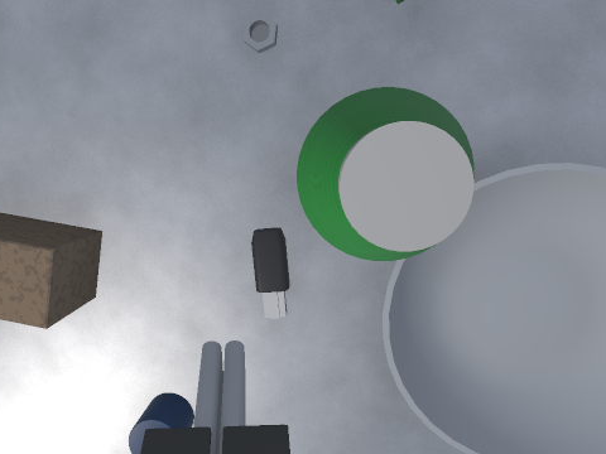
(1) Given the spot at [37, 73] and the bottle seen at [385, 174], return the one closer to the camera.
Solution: The bottle seen at [385, 174], by the look of it.
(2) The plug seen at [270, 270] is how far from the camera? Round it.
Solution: Around 10in.
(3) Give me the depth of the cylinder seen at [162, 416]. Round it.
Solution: The camera is 10in from the cylinder seen at [162, 416].
